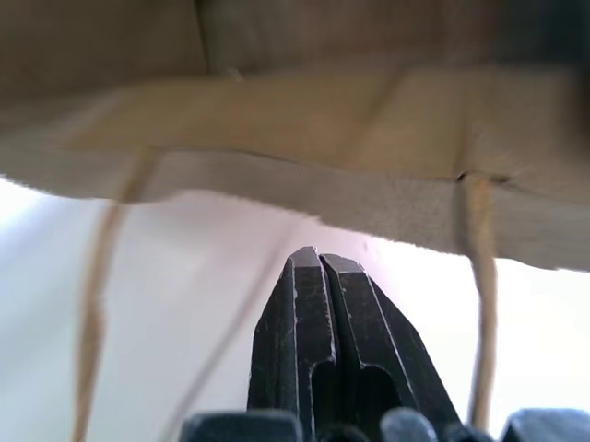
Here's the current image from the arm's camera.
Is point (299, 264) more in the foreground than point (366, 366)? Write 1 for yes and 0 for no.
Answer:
0
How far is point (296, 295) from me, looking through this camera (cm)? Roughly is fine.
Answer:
7 cm.
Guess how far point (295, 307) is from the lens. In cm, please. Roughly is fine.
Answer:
7 cm.
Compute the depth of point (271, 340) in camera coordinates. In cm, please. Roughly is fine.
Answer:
7 cm.
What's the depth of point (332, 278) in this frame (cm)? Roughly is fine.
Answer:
8 cm.
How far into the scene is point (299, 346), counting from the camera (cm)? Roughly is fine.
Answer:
6 cm.
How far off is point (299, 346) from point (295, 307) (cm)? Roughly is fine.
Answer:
1 cm.
